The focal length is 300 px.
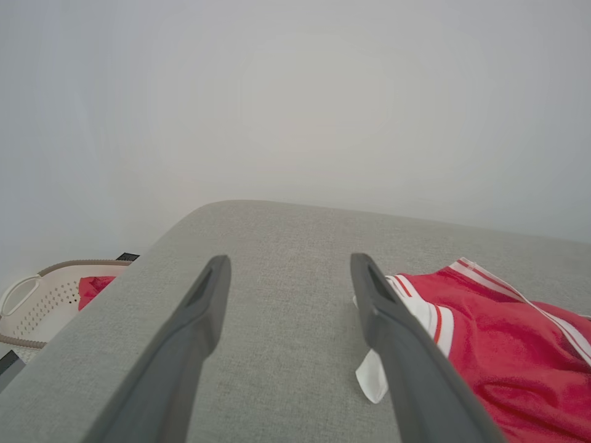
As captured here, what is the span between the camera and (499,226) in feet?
2.181

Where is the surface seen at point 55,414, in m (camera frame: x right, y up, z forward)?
(-0.186, -0.150, 0.228)

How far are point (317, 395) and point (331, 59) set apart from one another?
54.7 cm

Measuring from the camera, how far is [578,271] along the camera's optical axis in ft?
1.185

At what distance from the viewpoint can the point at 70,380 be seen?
0.821 ft

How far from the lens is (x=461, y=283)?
1.042ft

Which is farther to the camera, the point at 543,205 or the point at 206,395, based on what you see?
the point at 543,205

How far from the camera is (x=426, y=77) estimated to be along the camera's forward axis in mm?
547

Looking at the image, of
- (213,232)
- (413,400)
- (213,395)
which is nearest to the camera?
(413,400)

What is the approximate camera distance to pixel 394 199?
0.678 m

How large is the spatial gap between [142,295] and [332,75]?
49.4cm

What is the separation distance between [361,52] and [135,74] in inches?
18.76

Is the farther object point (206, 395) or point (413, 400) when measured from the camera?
point (206, 395)

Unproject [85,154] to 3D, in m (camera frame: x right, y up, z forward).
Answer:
(-0.522, 0.166, 0.739)

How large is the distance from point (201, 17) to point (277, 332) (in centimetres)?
58.8

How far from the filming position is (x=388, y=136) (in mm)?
613

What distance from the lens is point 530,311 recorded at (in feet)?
0.839

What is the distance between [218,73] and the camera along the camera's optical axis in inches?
23.89

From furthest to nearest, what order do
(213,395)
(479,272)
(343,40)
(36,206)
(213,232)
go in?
(36,206)
(343,40)
(213,232)
(479,272)
(213,395)

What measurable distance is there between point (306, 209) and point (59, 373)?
370 mm

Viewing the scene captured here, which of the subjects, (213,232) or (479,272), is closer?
(479,272)

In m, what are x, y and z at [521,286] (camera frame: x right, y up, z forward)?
(0.249, -0.072, 0.331)

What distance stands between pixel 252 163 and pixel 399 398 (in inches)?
26.17
